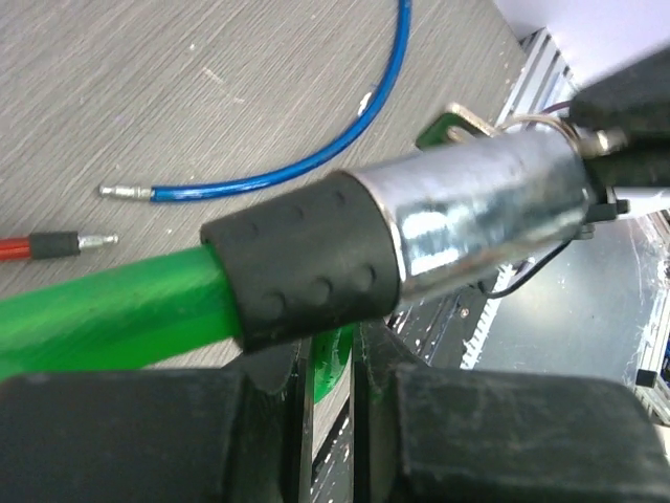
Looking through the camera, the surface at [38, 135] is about 26.2 centimetres away.
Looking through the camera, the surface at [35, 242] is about 24.7 centimetres away.
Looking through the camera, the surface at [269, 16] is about 35.7 centimetres away.
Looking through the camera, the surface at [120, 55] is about 29.1 centimetres away.
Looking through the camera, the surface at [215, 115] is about 32.6 centimetres away.
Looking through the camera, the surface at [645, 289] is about 73.8 centimetres away.
